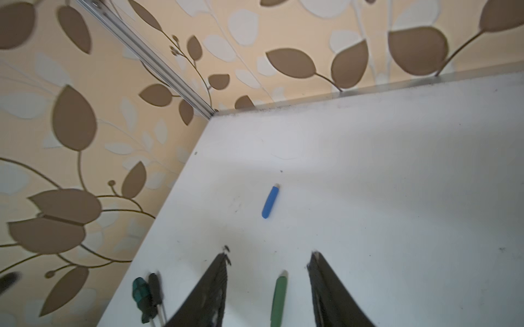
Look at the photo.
Considering only the image's vertical axis, the way the blue cap near (270, 202) lies from the green cap near (279, 300) is up.
On the horizontal axis of the image, the green cap near (279, 300) is positioned relative to the gripper on the right.
